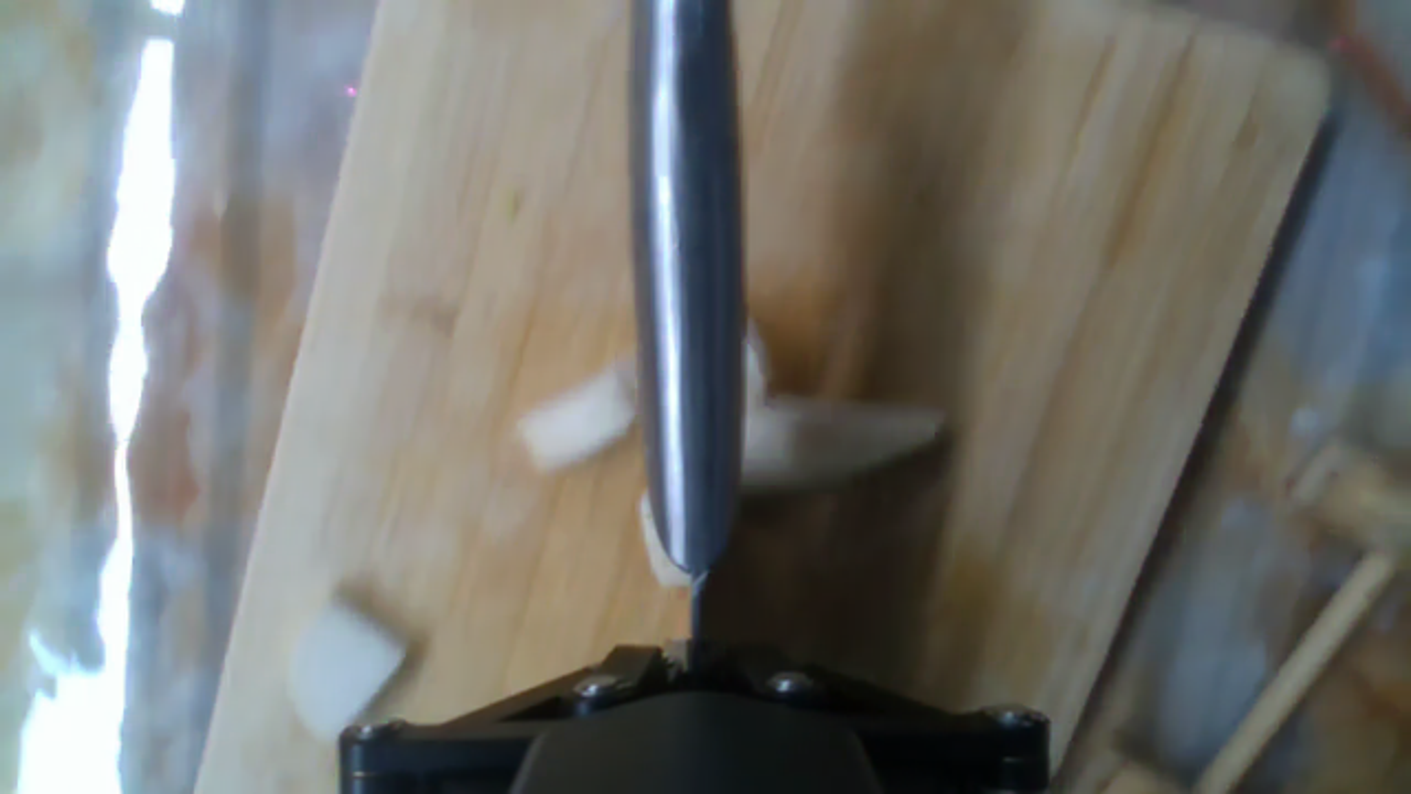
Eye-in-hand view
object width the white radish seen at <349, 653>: 26 mm.
